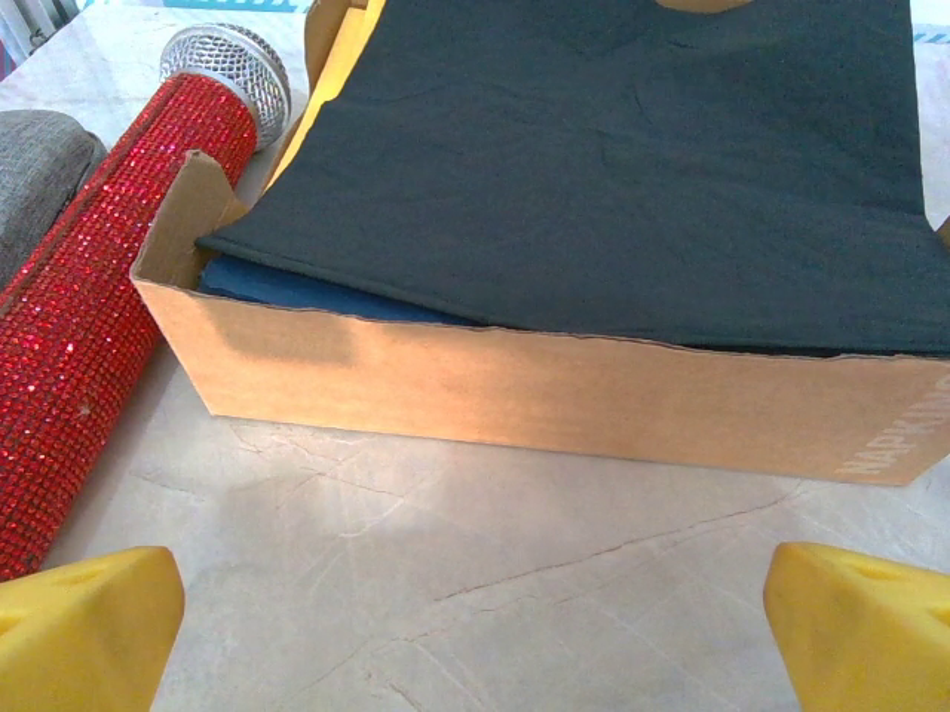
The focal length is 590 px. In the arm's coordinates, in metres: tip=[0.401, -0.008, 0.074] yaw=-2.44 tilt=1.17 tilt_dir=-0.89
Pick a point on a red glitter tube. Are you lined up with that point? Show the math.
Red glitter tube: at (77, 327)
Where the gripper would land, going straight down: (461, 667)
Error right in the picture ≈ -0.101 m
Error up in the picture ≈ 0.072 m
Picture right, in the arm's axes = (cos(yaw), sin(yaw)) = (cos(-2.44), sin(-2.44)) = (-0.764, -0.645)
Picture up, in the arm's axes = (-sin(yaw), cos(yaw)) = (0.645, -0.764)
Move = error right × picture right + error up × picture up = -0.101 × (-0.764, -0.645) + 0.072 × (0.645, -0.764) = (0.124, 0.010) m
Goal = tip + move = (0.401, -0.008) + (0.124, 0.010) = (0.525, 0.002) m
Length of the move = √(0.124² + 0.010²) = 0.124 m
Lined up (within 0.02 m)? 0.124 ≥ 0.02, so no
